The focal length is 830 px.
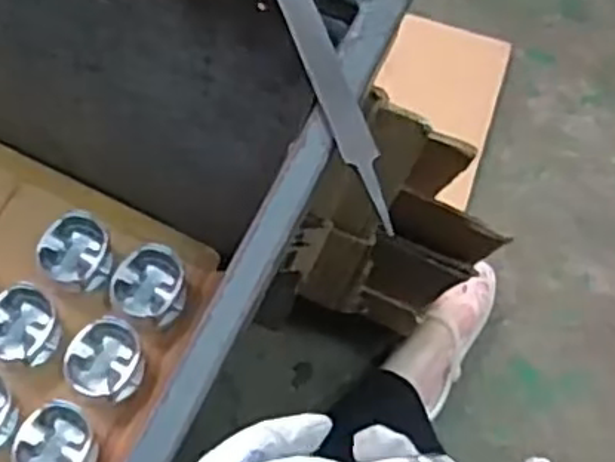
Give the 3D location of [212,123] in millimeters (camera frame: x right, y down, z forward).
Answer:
(-79, -88, 688)

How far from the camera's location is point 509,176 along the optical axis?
131.6 centimetres

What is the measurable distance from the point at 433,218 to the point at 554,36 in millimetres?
834

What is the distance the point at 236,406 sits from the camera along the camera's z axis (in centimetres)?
108.1

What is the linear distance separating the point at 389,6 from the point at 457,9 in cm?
96.8

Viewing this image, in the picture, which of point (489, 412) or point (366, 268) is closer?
point (366, 268)

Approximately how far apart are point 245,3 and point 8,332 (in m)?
0.41

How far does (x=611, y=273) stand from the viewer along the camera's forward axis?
124.6 cm

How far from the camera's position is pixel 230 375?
1085 mm

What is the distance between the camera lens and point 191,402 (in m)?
0.39

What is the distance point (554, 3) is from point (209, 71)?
1.07 meters

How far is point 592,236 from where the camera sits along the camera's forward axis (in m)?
1.27

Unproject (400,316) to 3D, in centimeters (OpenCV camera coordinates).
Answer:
(10.1, 9.4, 92.5)

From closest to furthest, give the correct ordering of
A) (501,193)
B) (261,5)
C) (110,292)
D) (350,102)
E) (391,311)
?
(350,102), (261,5), (110,292), (391,311), (501,193)

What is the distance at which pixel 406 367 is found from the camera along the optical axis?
1.02 metres

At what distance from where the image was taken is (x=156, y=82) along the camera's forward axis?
673 mm

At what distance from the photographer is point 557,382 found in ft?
3.83

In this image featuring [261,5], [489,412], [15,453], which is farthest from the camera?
[489,412]

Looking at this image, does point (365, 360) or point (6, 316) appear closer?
point (6, 316)

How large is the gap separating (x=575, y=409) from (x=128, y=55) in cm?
81.1

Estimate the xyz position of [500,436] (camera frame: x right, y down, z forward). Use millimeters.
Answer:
(254, 274, 1132)

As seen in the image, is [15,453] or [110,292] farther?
[110,292]

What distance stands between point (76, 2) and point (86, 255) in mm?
268
